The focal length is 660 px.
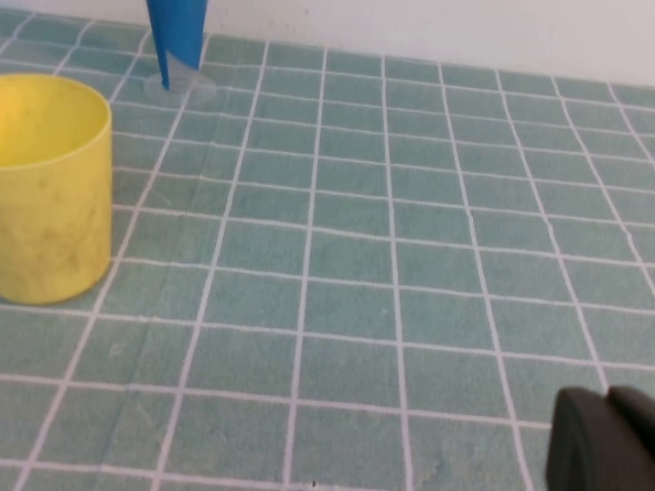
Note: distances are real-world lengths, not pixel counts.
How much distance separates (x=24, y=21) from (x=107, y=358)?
40.4 cm

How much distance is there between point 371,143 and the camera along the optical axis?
0.491 m

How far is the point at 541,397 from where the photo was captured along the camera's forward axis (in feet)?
1.061

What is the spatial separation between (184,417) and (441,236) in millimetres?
199

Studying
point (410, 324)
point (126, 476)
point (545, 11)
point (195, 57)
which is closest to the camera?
point (126, 476)

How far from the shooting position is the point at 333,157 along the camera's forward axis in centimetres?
46.9

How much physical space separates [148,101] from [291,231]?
0.595ft

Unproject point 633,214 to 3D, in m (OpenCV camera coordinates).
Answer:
(0.209, -0.022, 0.459)

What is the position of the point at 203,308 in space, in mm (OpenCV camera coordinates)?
(-63, 32, 339)

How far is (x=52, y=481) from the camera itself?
0.259 m

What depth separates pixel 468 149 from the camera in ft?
1.646

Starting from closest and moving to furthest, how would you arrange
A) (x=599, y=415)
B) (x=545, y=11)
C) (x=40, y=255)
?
1. (x=599, y=415)
2. (x=40, y=255)
3. (x=545, y=11)

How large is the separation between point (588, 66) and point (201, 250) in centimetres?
43.0

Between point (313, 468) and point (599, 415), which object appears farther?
point (313, 468)

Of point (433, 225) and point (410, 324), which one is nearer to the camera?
point (410, 324)

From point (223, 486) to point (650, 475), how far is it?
21.1 centimetres

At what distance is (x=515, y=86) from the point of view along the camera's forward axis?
1.952ft

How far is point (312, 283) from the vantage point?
36.5 centimetres

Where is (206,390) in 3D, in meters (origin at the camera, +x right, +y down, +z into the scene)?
(-0.054, 0.066, 0.301)

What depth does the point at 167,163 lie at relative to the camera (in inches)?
17.29

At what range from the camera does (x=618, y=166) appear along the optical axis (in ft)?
1.659

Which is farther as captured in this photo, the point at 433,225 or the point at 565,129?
the point at 565,129

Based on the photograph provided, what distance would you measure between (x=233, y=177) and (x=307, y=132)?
84 millimetres
